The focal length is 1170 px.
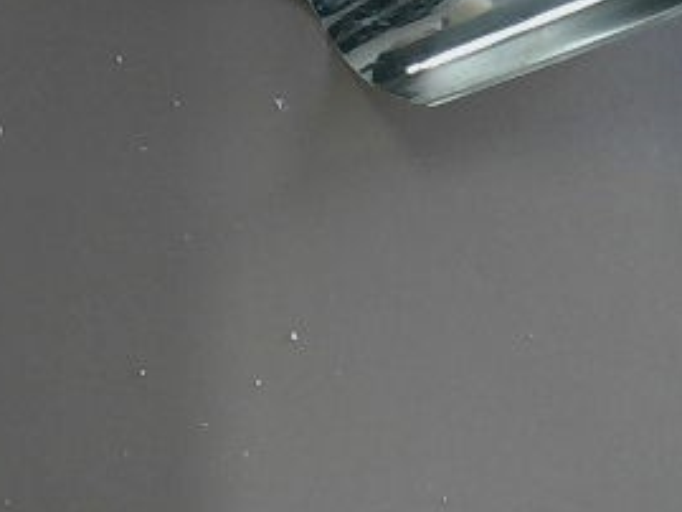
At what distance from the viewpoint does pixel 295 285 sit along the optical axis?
0.325 meters

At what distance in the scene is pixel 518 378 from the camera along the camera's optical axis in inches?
12.72

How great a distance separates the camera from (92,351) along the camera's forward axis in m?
0.330

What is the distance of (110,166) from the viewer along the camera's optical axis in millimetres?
326

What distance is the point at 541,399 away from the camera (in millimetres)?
323

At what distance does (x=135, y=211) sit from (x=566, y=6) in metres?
0.128

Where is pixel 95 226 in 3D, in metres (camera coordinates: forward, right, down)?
(0.328, -0.067, -0.008)

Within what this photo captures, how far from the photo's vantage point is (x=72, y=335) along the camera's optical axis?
330 millimetres

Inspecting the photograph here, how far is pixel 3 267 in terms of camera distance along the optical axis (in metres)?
0.330

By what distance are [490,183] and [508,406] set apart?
6.2 cm

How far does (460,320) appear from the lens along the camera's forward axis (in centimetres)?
32.3

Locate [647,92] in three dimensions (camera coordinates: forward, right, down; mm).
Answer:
(316, 83, -44)

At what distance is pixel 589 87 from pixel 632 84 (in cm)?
1.2

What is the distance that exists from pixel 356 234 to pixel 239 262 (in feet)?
0.109

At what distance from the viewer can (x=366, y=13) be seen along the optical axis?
308 millimetres

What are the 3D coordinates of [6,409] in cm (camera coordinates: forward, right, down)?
(33.3, -9.3, 4.3)

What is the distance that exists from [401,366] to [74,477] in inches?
3.84
